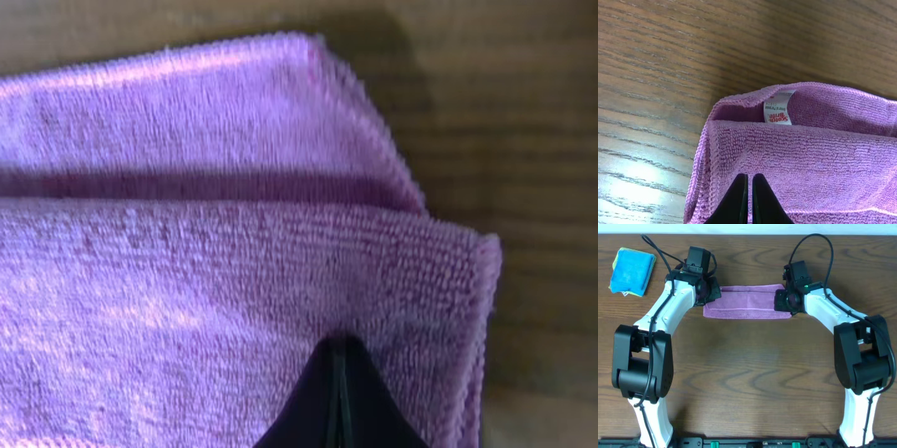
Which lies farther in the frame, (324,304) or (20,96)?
(20,96)

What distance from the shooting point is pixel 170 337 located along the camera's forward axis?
108 millimetres

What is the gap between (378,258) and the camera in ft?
0.28

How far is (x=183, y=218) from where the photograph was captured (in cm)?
9.9

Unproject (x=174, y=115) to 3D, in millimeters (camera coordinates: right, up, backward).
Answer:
(-31, 28, -105)

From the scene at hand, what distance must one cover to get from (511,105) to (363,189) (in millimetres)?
37

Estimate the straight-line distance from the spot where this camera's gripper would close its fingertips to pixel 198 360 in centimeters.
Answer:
3.6

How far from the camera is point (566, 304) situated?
0.277 ft

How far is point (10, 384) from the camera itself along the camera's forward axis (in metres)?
0.13

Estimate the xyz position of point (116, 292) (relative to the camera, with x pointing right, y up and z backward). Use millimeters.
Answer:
(-46, -18, -107)

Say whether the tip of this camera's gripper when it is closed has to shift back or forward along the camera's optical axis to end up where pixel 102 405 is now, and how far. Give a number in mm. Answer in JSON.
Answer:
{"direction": "forward", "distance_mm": 26}

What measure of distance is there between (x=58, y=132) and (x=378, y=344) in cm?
10.2

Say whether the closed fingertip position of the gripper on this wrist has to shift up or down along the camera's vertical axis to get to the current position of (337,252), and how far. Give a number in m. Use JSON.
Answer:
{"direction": "up", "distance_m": 0.028}

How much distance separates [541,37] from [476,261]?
5.0 cm

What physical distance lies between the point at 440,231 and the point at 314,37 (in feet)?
0.17

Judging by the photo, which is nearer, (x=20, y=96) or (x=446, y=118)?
(x=446, y=118)

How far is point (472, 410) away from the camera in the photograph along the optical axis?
0.09 m

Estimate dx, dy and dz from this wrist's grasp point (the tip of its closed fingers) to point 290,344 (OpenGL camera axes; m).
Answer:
(-0.010, 0.005, -0.004)

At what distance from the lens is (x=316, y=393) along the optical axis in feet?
0.22

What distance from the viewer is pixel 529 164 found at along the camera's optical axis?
0.08 m

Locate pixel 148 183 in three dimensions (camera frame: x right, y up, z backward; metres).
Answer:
(-0.040, 0.011, -0.112)

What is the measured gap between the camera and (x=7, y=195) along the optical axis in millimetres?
125

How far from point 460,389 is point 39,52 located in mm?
139

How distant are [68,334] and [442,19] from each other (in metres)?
0.13
